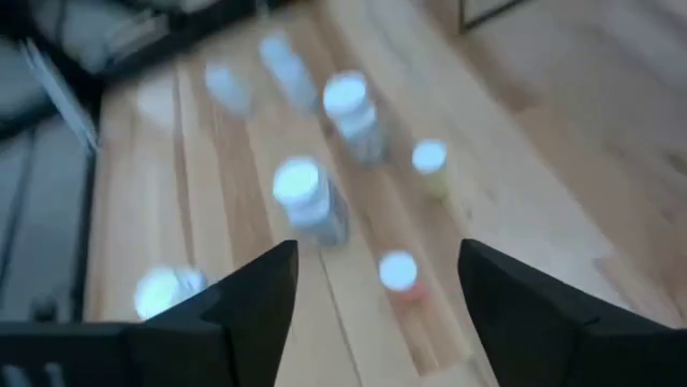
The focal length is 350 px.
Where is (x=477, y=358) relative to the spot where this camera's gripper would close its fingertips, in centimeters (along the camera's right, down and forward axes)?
(8.7, 10.2, 14.9)

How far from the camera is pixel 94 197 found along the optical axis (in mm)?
479

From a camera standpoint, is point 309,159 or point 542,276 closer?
point 542,276

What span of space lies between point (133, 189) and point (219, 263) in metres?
0.20

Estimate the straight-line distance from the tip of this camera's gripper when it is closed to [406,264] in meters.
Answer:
0.14

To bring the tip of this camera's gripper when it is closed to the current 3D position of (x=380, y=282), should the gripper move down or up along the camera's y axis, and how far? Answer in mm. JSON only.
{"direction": "down", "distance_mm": 56}

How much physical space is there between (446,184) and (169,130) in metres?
0.40

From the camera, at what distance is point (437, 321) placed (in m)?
0.28

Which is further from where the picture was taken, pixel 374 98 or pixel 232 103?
pixel 232 103

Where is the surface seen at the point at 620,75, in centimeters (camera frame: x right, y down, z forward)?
(26.1, -11.5, 32.7)

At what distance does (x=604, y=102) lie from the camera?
0.32m

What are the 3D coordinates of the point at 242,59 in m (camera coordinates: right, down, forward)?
(-0.158, -0.208, 0.524)

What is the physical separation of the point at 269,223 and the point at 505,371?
31.3 cm

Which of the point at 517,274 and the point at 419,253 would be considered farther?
the point at 419,253

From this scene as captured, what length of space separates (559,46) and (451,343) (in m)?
0.32

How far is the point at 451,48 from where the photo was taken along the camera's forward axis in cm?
40.7

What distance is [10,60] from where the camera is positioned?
0.66 m

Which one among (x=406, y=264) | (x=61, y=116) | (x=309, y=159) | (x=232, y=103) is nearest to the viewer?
(x=406, y=264)

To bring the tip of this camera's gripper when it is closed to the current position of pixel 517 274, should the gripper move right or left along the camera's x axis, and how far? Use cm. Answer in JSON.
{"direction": "right", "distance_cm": 2.9}

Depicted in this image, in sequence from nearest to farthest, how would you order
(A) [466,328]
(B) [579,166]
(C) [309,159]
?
(A) [466,328] < (B) [579,166] < (C) [309,159]

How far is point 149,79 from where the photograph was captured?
58.1cm

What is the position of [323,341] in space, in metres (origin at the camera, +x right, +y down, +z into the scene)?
(-0.020, 0.123, 0.298)

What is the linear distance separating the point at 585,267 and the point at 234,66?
1.653 ft

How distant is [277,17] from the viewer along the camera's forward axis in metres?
0.55

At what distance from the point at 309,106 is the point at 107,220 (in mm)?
301

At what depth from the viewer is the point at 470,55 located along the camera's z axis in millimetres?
394

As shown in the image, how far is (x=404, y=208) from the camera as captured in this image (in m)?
0.33
